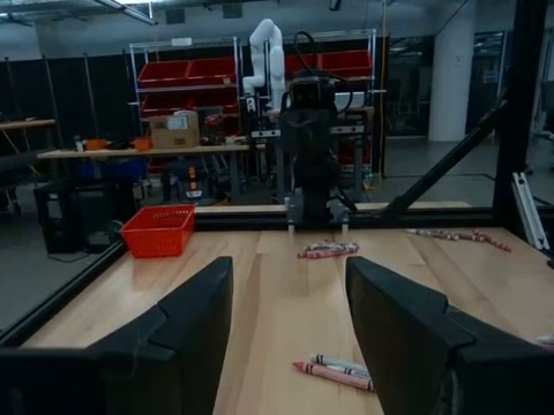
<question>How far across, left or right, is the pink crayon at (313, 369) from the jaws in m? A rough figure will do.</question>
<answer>0.04 meters right</answer>
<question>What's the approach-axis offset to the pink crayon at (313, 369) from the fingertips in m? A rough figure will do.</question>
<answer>0.20 meters</answer>
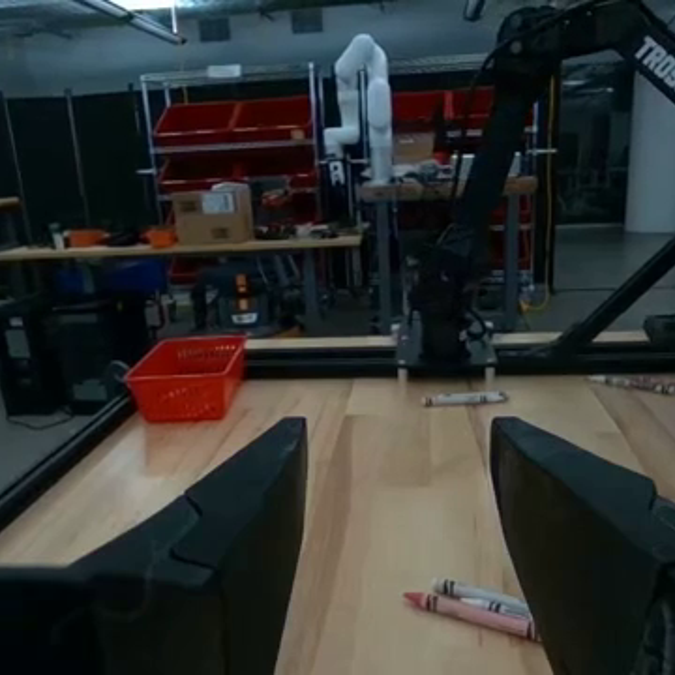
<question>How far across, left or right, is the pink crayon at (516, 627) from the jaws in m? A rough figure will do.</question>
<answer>0.08 meters right</answer>
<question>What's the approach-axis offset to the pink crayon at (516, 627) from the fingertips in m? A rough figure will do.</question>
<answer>0.18 meters</answer>
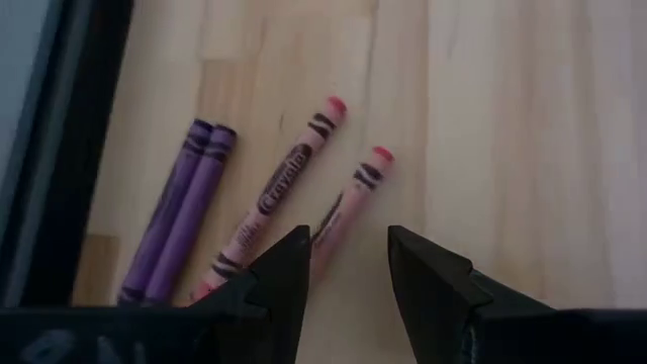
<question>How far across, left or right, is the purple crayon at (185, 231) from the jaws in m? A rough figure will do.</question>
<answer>0.06 meters left</answer>
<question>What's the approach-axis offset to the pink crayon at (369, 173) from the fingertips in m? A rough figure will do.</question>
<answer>0.01 meters</answer>
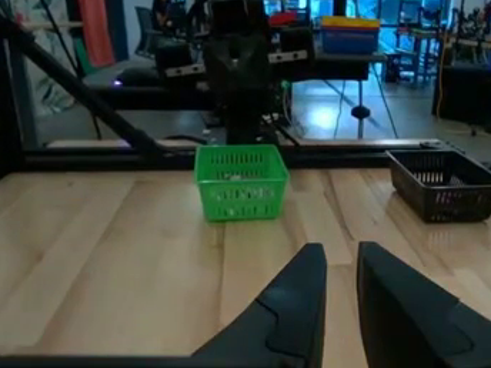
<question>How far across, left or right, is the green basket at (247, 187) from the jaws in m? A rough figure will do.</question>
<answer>0.07 meters left</answer>
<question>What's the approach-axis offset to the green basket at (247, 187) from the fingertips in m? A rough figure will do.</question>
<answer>0.42 meters</answer>
